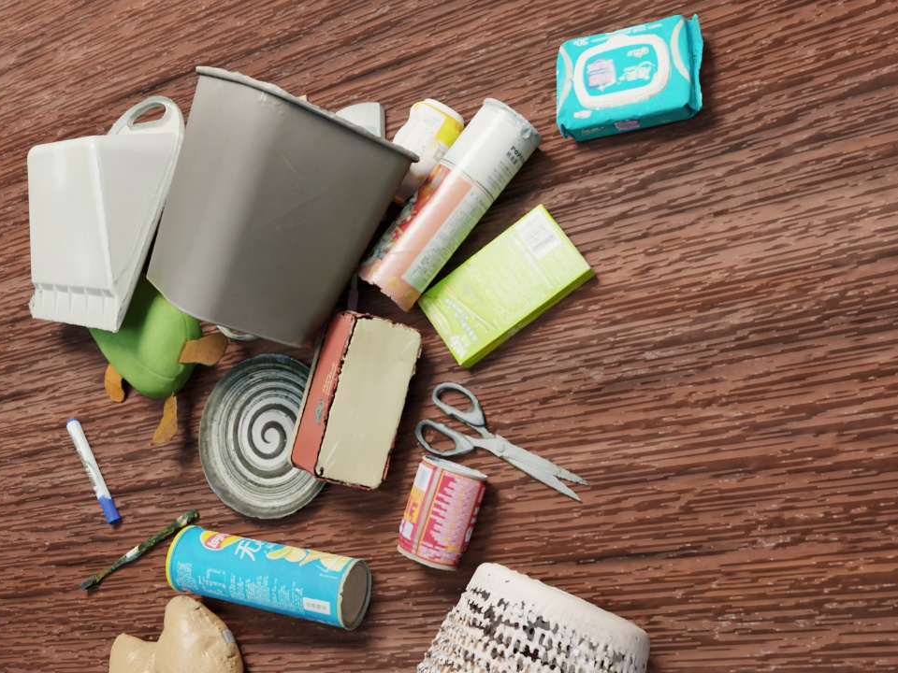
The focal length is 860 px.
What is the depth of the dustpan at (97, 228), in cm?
100.4
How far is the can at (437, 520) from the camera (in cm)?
81.9
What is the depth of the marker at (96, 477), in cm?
105.0
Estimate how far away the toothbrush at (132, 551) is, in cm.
100.2
